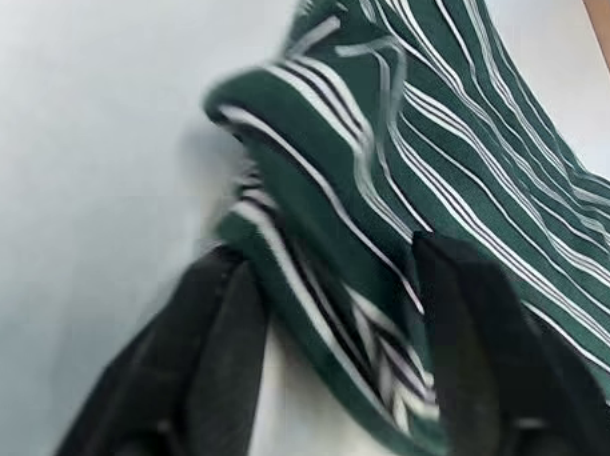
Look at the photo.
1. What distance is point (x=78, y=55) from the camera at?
94 millimetres.
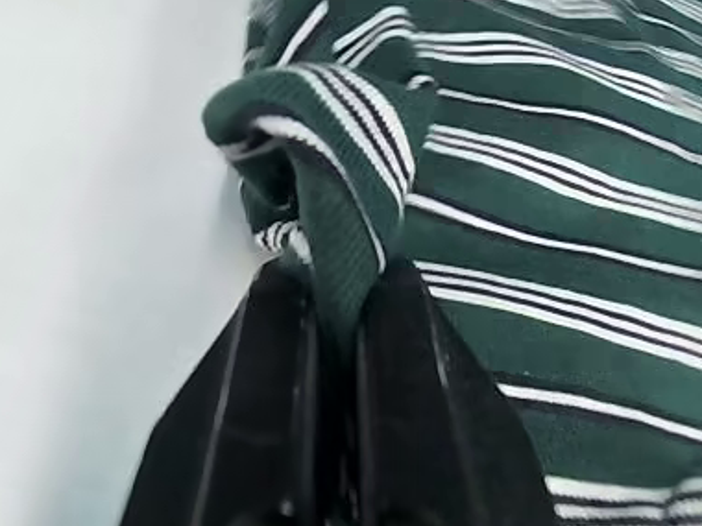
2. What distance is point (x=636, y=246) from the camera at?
178 millimetres.
